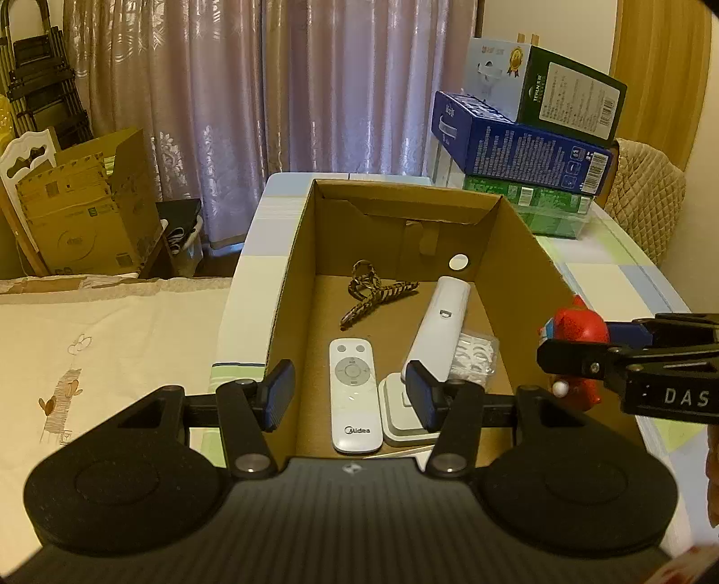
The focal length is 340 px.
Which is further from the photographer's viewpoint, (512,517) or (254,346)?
(254,346)

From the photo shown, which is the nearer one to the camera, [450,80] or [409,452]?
[409,452]

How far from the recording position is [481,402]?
86mm

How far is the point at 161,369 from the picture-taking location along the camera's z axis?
0.60 m

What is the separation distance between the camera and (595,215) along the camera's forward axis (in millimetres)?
631

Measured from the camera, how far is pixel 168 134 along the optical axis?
1270 mm

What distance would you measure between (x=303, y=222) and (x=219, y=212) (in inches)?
57.45

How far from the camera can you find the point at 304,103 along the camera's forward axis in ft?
4.11

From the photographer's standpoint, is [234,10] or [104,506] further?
[234,10]

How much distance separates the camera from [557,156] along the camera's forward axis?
42.8 centimetres

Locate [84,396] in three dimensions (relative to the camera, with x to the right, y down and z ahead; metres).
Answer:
(-0.573, 0.238, 0.520)

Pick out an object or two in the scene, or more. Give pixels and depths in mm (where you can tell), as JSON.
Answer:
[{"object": "clear packet", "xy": [479, 355]}, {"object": "cream bed cover", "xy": [113, 351], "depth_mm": 621}, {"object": "long white remote", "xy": [438, 324], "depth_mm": 308}, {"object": "open cardboard box", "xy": [517, 270], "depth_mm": 310}, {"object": "white Midea remote", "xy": [353, 395], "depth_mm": 279}]

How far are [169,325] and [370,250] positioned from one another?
1.800 feet

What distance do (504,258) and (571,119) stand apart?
288 mm

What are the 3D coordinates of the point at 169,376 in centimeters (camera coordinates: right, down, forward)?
(-37.0, 18.3, 59.2)

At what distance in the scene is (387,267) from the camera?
0.41 m

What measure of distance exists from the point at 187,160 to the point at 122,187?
696 mm

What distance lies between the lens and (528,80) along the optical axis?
0.36 m
